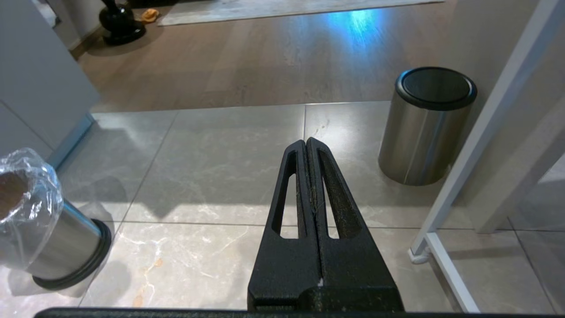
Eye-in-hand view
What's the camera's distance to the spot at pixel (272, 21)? It's roughly 1819 mm from the lens.
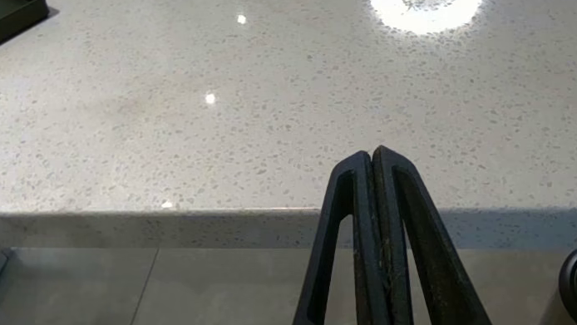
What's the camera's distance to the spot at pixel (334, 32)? It's roughly 432 mm from the lens.
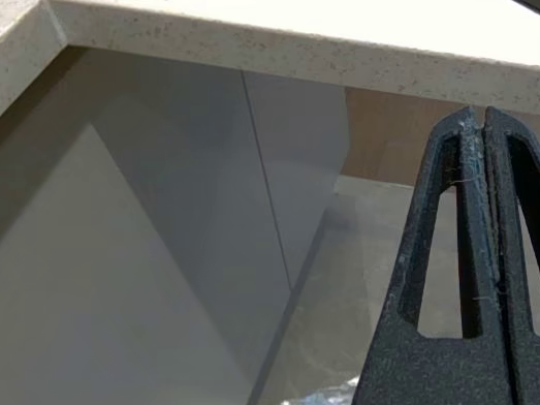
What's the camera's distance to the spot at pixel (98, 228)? It's roughly 598 mm from the lens.
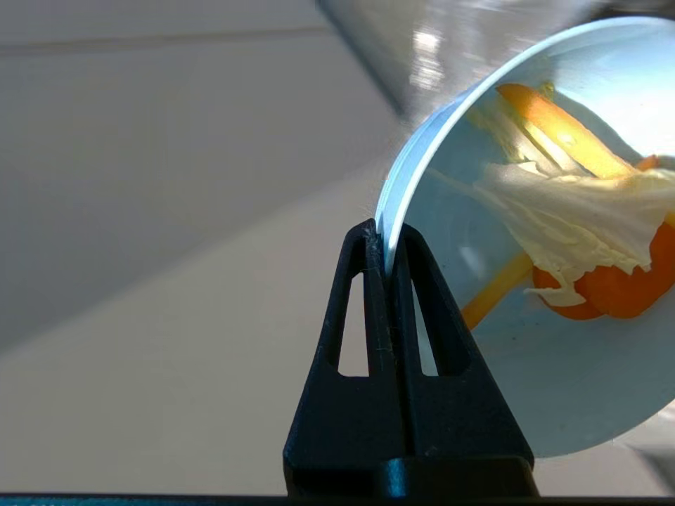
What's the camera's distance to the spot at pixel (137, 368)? It's roughly 291 mm from the lens.
